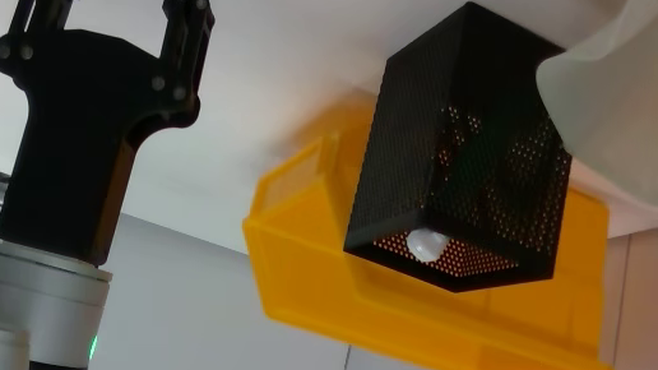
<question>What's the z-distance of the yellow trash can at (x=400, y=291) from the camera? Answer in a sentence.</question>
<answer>The distance between the camera and the yellow trash can at (x=400, y=291) comes out to 44.2 centimetres.</answer>
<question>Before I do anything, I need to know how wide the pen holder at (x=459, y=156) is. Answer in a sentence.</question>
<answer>Side to side, the width of the pen holder at (x=459, y=156) is about 9.8 centimetres.</answer>
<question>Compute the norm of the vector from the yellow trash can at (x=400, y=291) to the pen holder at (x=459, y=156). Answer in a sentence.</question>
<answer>The vector from the yellow trash can at (x=400, y=291) to the pen holder at (x=459, y=156) has a length of 12.2 centimetres.</answer>
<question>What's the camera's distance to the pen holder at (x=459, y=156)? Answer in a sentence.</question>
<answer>Along the camera's viewing axis, the pen holder at (x=459, y=156) is 33.8 centimetres out.</answer>
